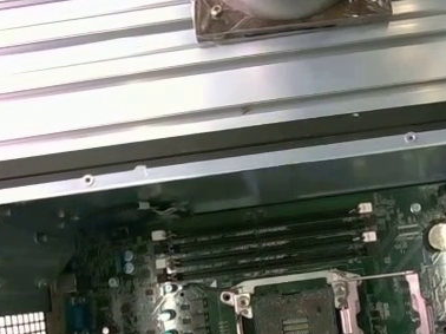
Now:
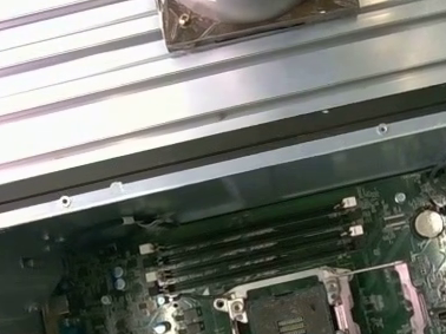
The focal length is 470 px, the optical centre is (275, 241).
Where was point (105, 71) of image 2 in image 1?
[133, 55]
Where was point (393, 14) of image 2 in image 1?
[425, 24]
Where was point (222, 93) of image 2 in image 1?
[247, 88]
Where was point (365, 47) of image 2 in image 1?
[393, 55]
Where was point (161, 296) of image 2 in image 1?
[168, 284]
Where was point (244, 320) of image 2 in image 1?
[249, 315]
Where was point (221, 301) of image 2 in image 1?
[227, 294]
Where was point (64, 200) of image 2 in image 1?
[87, 178]
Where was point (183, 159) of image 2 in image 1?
[209, 149]
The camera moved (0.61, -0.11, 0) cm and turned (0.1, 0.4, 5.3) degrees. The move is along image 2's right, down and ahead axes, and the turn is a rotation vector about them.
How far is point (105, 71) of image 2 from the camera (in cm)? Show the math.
Same point in image 1: (133, 55)
Lens distortion: small
With the camera's turn undone = (133, 55) rotated by (-0.1, -0.4, -5.3) degrees = (113, 70)
Shift in x = 113 − 105 = 8 px, too small to triangulate
Depth ≈ 37.7 cm
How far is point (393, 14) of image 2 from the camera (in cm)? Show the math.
Same point in image 1: (425, 24)
Lens distortion: small
With the camera's turn undone = (425, 24) rotated by (-0.1, -0.4, -5.3) degrees = (401, 13)
Shift in x = 401 − 393 = 8 px, too small to triangulate
Depth ≈ 37.6 cm
